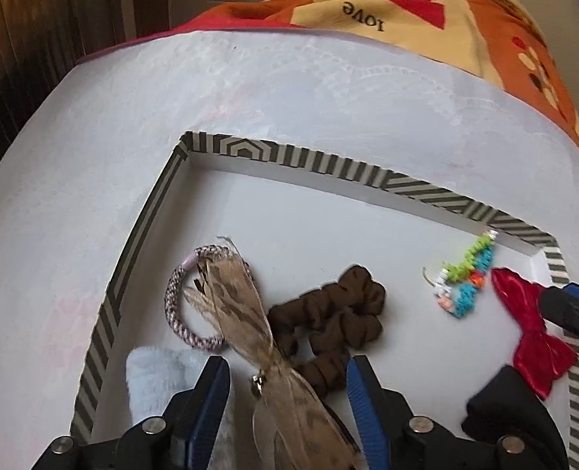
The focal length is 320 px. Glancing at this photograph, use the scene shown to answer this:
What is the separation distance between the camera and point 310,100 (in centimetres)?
26.4

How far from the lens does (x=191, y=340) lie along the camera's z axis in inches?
6.42

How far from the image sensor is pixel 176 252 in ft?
0.636

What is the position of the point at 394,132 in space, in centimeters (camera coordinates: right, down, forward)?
(9.1, -9.3, 26.4)

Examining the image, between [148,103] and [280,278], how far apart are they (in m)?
0.202

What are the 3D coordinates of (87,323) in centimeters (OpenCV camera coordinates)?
(-12.3, 4.9, 16.1)

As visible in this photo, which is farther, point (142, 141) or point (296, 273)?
point (142, 141)

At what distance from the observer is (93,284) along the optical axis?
6.89 inches

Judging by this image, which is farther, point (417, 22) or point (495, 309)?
point (417, 22)

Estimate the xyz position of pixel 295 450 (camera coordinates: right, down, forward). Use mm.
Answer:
(3, 93, 117)

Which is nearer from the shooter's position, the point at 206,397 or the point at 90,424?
the point at 206,397

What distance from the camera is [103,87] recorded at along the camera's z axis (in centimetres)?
26.3

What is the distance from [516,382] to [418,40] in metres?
0.353

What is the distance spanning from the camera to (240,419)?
14.6cm

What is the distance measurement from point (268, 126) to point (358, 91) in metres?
0.093

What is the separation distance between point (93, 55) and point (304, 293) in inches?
14.60

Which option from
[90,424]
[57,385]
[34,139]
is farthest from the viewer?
[34,139]

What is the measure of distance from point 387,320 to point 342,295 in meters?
0.045

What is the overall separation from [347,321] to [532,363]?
5.51 inches

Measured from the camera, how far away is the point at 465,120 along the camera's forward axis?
0.277m

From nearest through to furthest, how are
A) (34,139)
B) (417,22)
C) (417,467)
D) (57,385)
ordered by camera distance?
1. (417,467)
2. (57,385)
3. (34,139)
4. (417,22)

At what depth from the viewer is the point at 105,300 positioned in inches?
5.34

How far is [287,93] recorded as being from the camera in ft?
0.866
